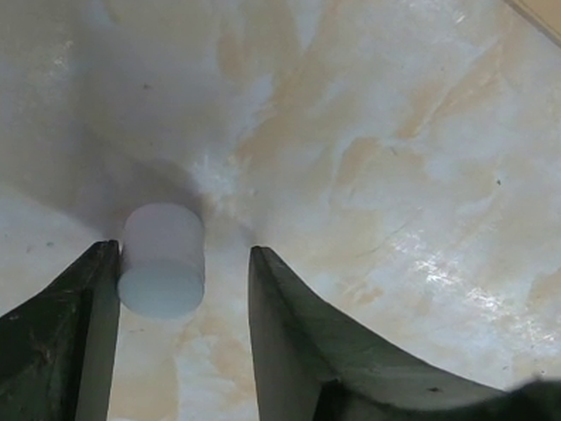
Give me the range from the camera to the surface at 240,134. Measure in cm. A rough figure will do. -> 14 centimetres.
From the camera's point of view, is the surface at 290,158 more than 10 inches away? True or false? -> False.
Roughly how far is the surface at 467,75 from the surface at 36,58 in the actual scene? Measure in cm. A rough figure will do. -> 9 centimetres.
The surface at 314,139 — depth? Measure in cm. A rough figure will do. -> 14 centimetres.
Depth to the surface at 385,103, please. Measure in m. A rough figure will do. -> 0.14 metres.
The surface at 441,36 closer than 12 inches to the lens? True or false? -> True.
